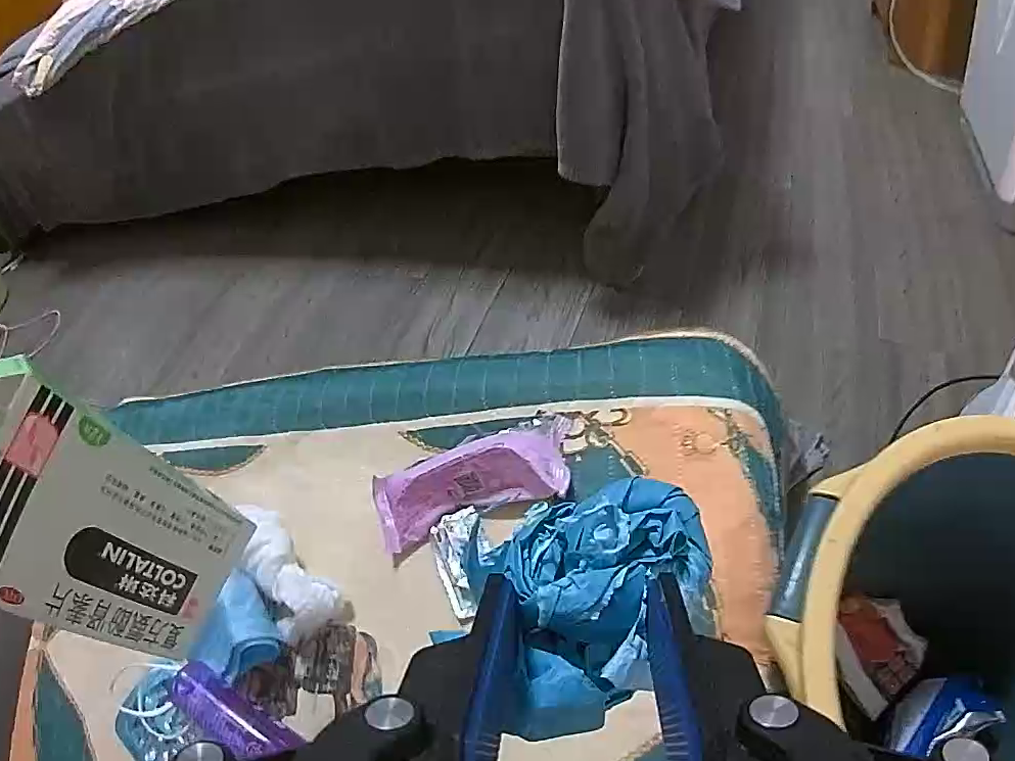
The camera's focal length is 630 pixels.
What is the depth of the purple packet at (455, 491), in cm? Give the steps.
Real span ≈ 11.1 cm
Opposite edges: (379, 522), (561, 449)
Span in pixels = √((561 − 379)² + (522 − 449)²) = 196 px
Depth = focal length × real span ÷ span in pixels = 630 × 11.1 ÷ 196 = 35.7 cm
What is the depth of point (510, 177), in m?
0.94
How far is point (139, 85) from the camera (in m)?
0.73
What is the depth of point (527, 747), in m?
0.27
